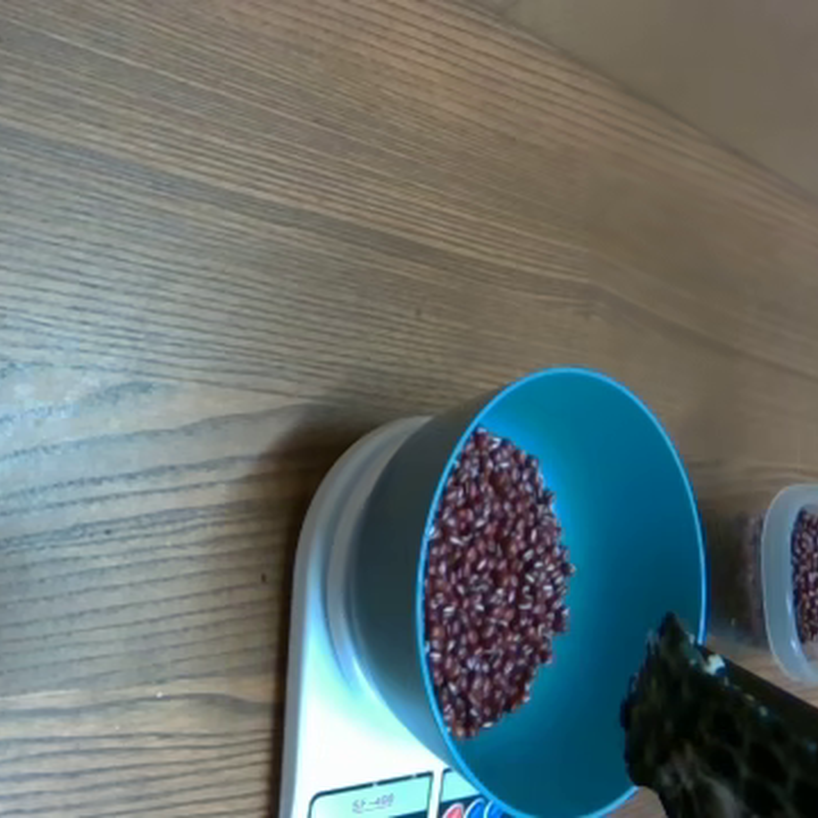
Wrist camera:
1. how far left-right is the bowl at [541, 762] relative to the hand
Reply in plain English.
The side offset from the fingertips to the bowl at [541, 762] works out to 9.9 cm to the right.
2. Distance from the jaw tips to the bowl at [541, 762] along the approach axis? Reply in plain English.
In the pointing direction, the distance still to close between the jaws and the bowl at [541, 762] is 13.5 cm.
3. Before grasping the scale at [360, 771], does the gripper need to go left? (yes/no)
no
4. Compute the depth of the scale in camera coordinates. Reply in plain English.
As far as I can tell, the scale is 31.1 cm from the camera.
